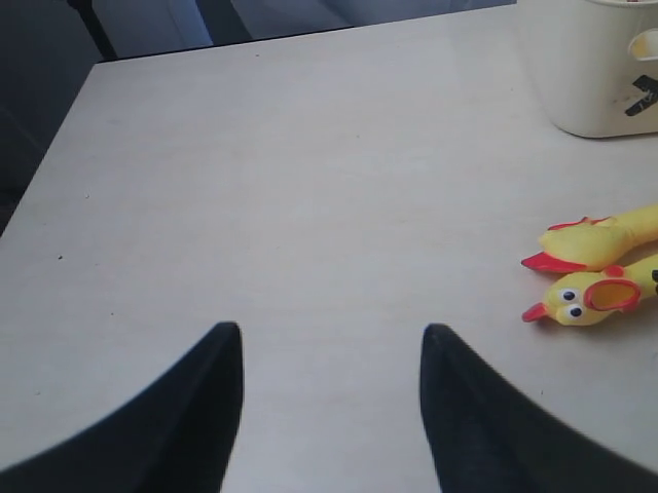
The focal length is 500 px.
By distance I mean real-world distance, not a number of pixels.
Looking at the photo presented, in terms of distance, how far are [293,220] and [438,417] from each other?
1.273 ft

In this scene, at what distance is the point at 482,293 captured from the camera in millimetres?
403

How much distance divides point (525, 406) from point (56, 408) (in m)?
0.426

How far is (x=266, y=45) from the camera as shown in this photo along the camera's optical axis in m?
0.682

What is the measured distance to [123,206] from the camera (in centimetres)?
53.7

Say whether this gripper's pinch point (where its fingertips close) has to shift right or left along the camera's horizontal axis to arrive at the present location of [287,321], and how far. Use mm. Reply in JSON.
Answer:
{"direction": "left", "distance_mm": 35}

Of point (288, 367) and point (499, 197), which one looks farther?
point (499, 197)

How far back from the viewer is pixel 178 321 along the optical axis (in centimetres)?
43.7

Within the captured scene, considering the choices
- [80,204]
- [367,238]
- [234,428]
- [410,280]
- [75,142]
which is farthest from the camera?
[75,142]

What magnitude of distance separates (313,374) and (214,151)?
11.43 inches

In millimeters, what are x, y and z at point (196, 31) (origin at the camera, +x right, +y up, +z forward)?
(-270, 395, 1049)

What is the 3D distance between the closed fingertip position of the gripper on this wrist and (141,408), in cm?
5.0

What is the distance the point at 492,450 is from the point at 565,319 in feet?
1.002

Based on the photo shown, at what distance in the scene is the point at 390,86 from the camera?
58.2 centimetres

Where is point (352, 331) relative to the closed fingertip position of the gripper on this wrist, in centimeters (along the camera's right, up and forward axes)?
(1.7, -5.5, 28.3)

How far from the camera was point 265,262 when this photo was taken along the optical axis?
460 mm

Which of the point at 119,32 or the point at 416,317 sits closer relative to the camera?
the point at 416,317

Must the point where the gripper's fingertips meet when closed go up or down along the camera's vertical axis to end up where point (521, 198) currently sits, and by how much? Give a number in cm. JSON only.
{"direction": "up", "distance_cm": 5.3}

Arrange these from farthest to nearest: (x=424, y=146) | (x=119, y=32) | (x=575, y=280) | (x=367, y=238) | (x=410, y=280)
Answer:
1. (x=119, y=32)
2. (x=424, y=146)
3. (x=367, y=238)
4. (x=410, y=280)
5. (x=575, y=280)

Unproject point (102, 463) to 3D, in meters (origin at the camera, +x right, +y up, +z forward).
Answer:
(-0.028, -0.030, 0.064)

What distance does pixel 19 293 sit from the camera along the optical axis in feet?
1.603

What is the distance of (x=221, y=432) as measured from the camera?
10.1 cm

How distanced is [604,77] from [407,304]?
24.6 cm

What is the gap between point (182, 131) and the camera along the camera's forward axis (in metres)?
0.598

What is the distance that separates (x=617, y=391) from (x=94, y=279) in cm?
44.2

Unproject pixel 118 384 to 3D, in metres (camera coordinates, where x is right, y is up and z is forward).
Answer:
(-0.168, -0.130, 0.411)

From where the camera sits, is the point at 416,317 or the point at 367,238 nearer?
the point at 416,317
